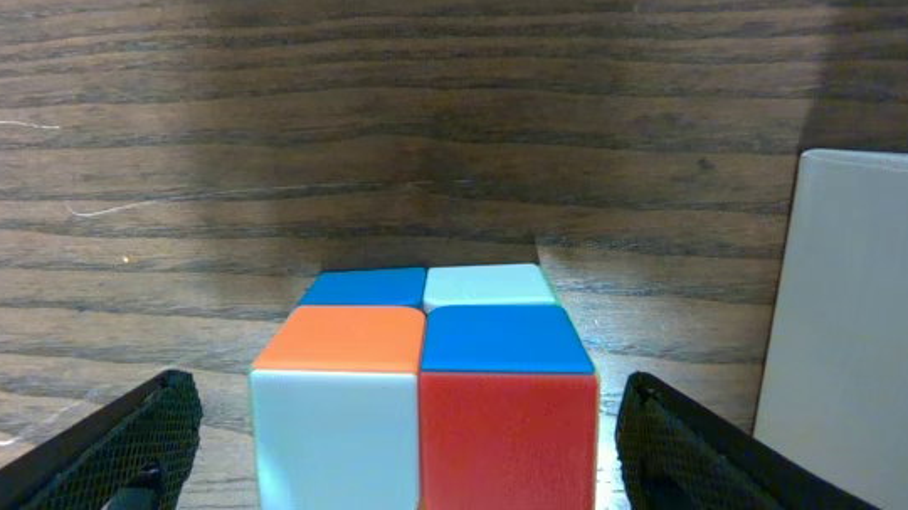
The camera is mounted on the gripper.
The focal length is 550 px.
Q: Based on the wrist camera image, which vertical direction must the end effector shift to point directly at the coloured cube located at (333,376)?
up

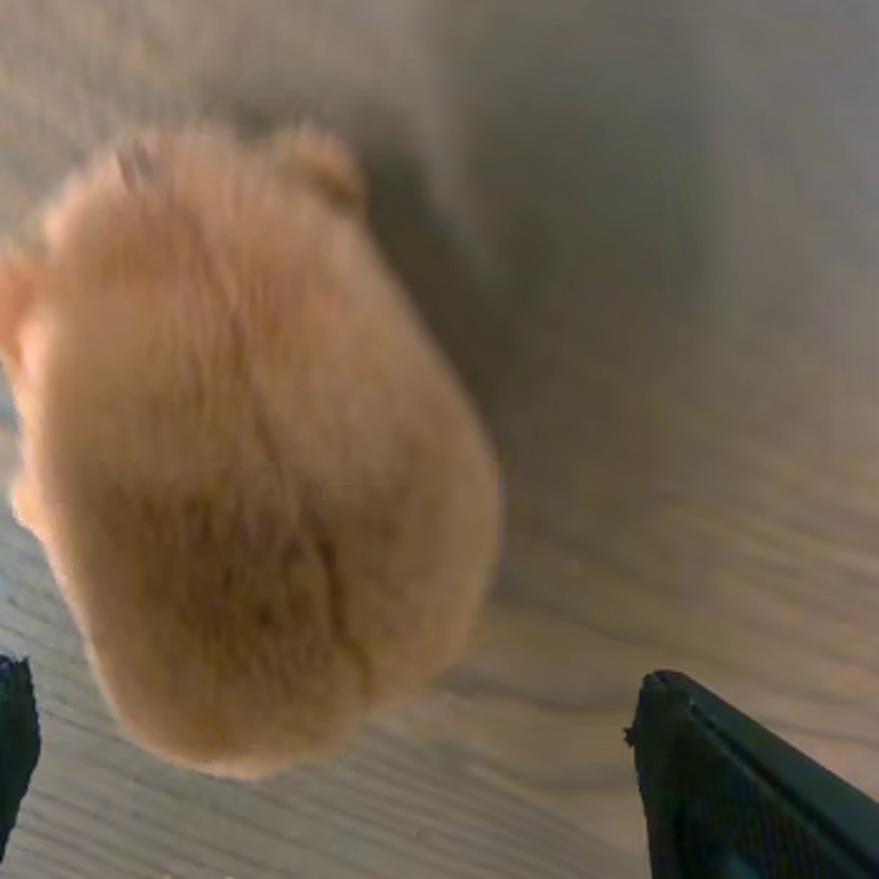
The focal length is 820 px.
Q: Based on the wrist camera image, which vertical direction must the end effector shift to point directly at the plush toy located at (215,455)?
up

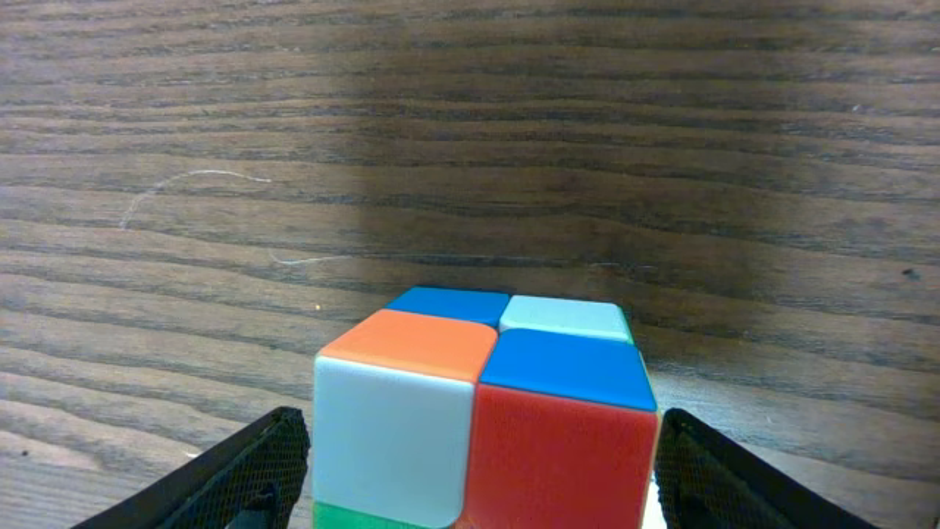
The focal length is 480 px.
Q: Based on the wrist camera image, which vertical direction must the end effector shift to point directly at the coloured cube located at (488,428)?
up

